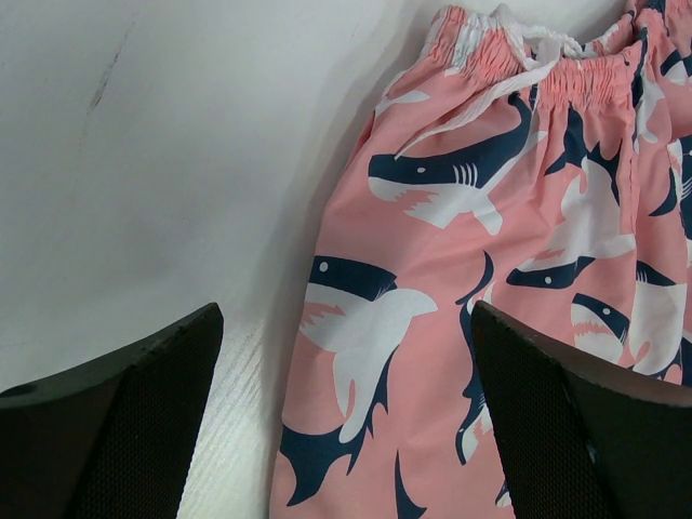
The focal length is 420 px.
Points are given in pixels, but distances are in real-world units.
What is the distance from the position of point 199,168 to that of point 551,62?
170 mm

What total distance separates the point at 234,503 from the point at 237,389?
50 millimetres

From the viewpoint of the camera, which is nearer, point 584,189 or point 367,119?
point 367,119

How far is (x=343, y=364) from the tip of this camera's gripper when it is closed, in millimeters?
25

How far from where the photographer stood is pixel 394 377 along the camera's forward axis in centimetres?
19.4

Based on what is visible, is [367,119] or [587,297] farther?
[587,297]

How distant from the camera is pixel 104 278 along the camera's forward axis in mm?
144

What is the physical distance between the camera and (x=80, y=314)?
0.463ft

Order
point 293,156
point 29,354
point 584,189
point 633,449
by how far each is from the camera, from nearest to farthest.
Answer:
1. point 633,449
2. point 29,354
3. point 293,156
4. point 584,189

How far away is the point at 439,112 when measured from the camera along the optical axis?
0.18 metres

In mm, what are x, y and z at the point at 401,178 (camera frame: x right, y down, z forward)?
(20, -33, 174)

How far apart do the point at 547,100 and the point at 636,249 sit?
13.2cm

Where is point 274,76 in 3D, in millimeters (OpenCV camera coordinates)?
(-32, -74, 169)

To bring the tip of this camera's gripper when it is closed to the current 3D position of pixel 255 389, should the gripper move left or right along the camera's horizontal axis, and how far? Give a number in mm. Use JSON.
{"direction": "left", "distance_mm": 39}

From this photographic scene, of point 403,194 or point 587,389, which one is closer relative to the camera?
point 587,389

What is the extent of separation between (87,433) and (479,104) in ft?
0.60

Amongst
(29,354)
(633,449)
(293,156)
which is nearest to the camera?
(633,449)

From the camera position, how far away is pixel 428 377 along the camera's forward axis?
0.21 m

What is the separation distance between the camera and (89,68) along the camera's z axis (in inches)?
5.34

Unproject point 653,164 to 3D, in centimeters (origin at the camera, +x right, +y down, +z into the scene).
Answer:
(19.5, -6.2, 27.4)

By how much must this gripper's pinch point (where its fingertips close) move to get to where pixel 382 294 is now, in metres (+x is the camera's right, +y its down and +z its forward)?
(0.013, -0.004, 0.016)

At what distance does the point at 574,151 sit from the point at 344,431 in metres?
0.20

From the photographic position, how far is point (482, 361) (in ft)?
0.46

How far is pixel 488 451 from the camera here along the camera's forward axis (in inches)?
9.10

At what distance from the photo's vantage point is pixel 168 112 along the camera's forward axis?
15.0 centimetres

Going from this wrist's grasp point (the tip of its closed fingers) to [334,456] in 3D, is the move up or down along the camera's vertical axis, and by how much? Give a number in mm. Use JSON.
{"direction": "down", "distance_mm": 58}

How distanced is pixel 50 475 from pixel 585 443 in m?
0.09
